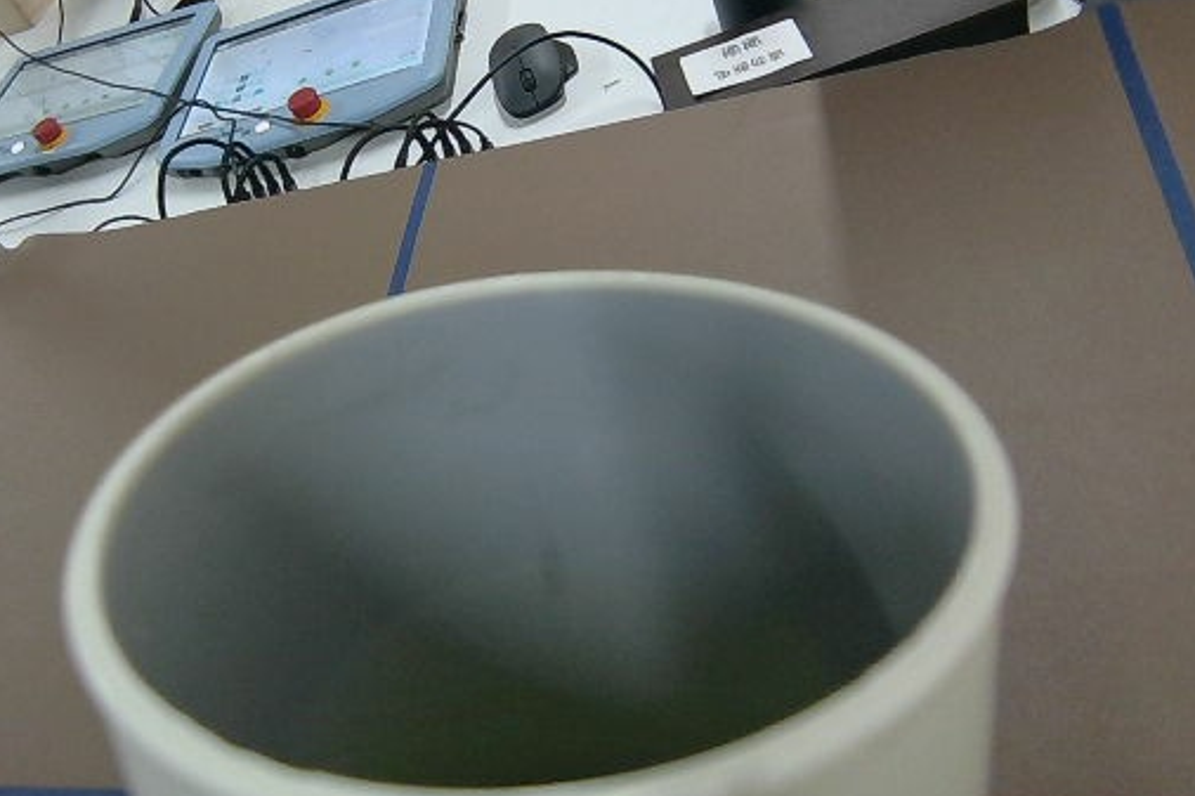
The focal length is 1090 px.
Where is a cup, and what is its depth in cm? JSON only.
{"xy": [532, 542], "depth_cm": 14.8}
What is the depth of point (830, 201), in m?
0.56
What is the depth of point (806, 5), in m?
0.75
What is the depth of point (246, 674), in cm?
12.4
